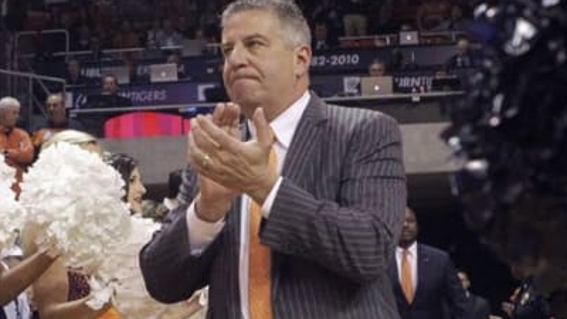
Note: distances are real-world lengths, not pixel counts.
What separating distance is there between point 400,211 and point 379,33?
55.7 feet

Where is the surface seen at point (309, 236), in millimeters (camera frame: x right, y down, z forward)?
(56, 164, 2667)

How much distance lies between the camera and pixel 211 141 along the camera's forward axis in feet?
8.49

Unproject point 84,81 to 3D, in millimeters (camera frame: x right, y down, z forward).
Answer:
(-2681, -1050, 16815)

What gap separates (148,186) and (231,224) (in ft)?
36.1

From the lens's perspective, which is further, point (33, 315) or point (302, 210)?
point (33, 315)

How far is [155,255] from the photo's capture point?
2981 mm

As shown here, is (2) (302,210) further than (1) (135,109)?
No

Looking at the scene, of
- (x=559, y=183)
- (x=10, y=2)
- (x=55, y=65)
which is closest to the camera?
(x=559, y=183)

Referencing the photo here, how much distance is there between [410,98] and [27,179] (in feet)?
29.1

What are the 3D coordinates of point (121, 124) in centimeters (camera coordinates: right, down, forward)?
(-175, -38, 1347)

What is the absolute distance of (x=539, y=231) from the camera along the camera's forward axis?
128cm

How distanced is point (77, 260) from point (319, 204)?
1228mm

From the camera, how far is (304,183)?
2916 mm

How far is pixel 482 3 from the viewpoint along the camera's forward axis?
1.47 meters

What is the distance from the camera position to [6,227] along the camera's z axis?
340 centimetres

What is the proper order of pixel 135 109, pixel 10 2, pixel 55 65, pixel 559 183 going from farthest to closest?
pixel 10 2
pixel 55 65
pixel 135 109
pixel 559 183

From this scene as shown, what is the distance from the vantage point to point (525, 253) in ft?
4.27

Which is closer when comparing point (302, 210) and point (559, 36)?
point (559, 36)

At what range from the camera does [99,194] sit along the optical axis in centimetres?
376

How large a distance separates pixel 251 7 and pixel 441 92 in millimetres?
9579

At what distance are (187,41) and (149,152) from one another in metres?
7.01

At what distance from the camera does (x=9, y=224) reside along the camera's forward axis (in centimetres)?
342
